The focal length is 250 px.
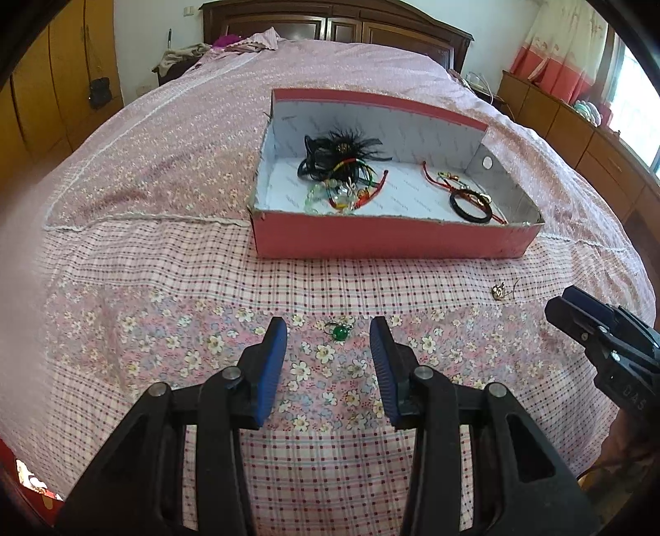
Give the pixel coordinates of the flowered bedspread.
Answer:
(165, 173)

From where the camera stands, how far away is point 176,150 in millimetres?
276

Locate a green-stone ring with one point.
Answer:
[339, 331]

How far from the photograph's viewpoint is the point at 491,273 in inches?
7.96

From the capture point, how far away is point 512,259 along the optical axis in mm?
215

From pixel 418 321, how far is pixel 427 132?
23.4 centimetres

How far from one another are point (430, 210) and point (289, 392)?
0.691 ft

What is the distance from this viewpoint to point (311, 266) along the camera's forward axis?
0.619ft

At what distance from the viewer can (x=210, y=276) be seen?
6.71 inches

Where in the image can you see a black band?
(470, 205)

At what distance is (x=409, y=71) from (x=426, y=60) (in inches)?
21.37

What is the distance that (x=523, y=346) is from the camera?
15.4 cm

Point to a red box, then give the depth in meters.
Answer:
(388, 241), 0.177 meters

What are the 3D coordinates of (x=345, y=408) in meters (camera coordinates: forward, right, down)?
(0.129, 0.011, 0.083)

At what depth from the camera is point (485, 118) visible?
0.523m

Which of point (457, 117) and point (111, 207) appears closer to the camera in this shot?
point (111, 207)

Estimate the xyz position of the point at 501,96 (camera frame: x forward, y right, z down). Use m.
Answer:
(1.492, 1.582, -1.511)

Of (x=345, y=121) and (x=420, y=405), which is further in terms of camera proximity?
(x=345, y=121)

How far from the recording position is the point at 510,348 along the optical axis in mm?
153

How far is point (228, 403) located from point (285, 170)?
0.249 metres

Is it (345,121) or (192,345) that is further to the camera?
(345,121)
